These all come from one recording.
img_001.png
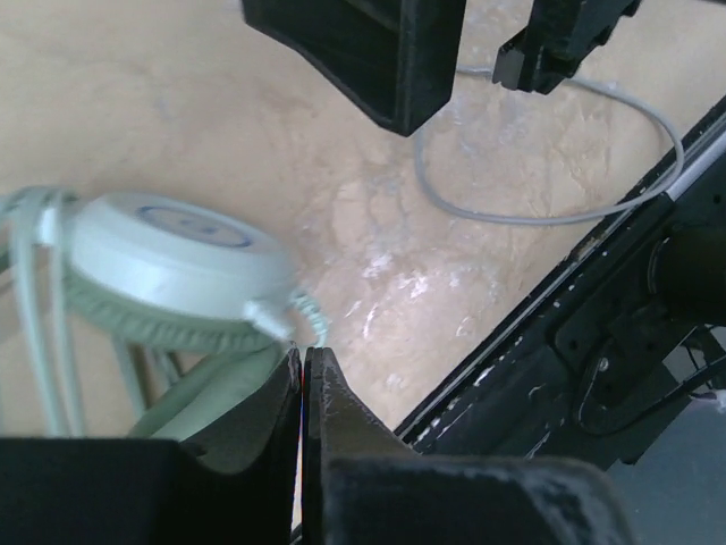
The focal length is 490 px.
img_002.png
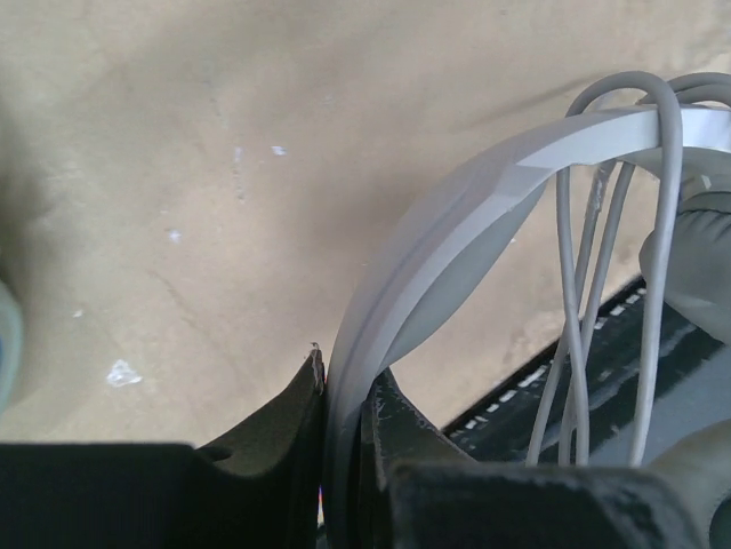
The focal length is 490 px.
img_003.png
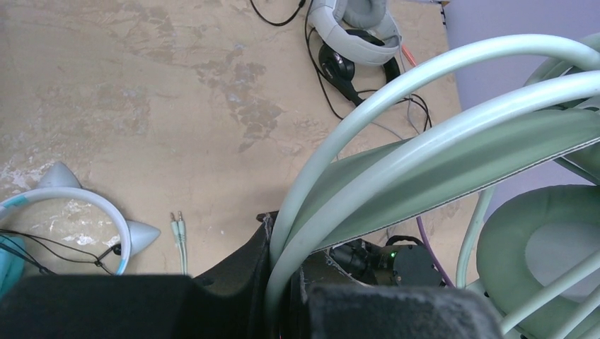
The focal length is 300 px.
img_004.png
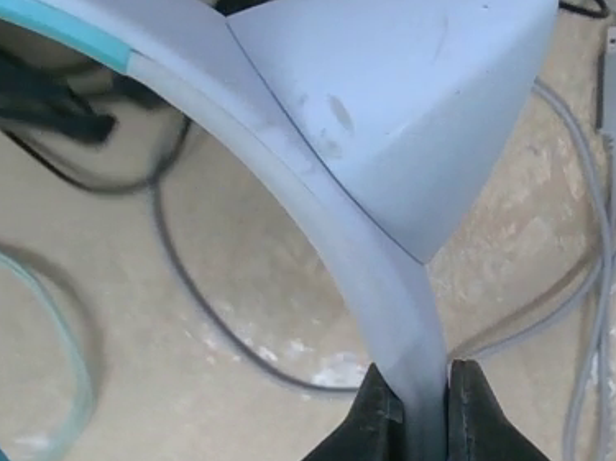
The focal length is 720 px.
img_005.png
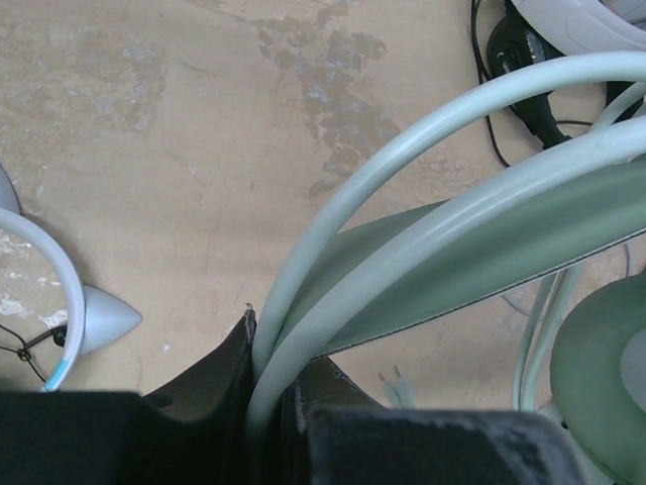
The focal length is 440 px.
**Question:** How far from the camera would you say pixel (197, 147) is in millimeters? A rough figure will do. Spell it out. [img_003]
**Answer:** five hundred six millimetres

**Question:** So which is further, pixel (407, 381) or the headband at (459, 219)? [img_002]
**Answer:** pixel (407, 381)

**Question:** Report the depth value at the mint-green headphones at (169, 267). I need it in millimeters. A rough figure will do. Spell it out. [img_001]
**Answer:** one hundred eighty-nine millimetres

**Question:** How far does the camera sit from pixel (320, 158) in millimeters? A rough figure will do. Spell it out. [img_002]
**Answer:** two hundred seventy-four millimetres

